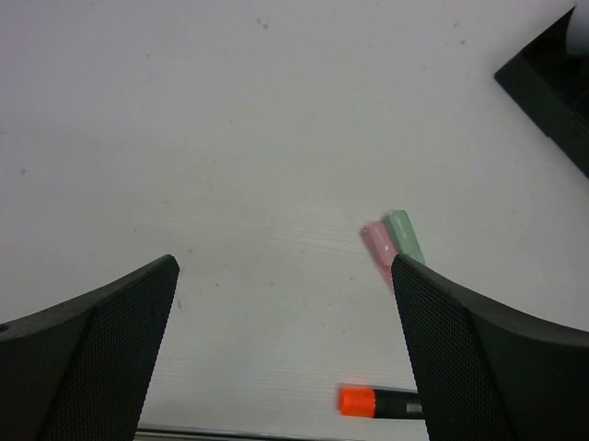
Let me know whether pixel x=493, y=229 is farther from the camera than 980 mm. No.
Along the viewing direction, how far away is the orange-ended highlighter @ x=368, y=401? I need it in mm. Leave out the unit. 351
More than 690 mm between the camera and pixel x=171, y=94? No.
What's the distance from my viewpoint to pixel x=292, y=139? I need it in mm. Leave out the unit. 411
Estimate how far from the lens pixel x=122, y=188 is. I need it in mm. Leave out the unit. 376
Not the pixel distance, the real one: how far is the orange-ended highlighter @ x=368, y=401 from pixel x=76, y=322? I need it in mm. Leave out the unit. 328
